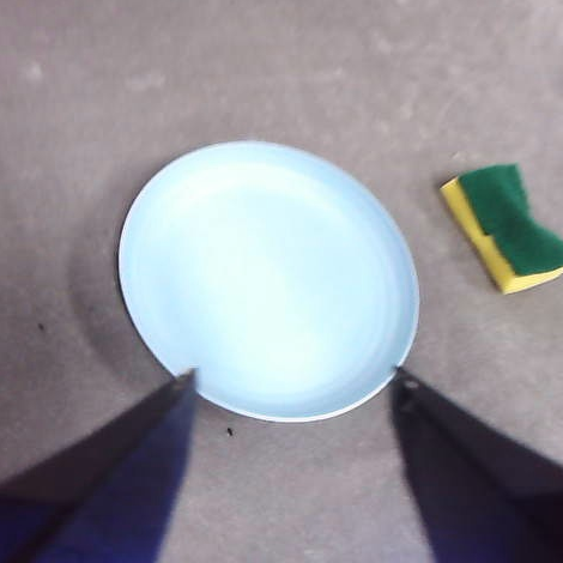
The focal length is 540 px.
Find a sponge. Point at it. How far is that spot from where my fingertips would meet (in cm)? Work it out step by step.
Where the fingertips would meet: pixel (293, 386), depth ≈ 13.3 cm
Sponge: pixel (522, 254), depth ≈ 43.5 cm
Forward = object depth − fingertip depth = 43.5 − 13.3 = 30.2 cm
Right of the fingertips ≈ 18.2 cm
Down from the fingertips ≈ -4.4 cm
Total distance = √(forward² + right² + down²) = √(30.2² + 18.2² + (-4.4)²) = 35.5 cm
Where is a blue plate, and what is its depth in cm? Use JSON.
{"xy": [267, 272], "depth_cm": 37.7}
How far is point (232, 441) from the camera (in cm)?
32.3
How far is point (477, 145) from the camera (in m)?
0.518
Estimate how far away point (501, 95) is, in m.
0.566
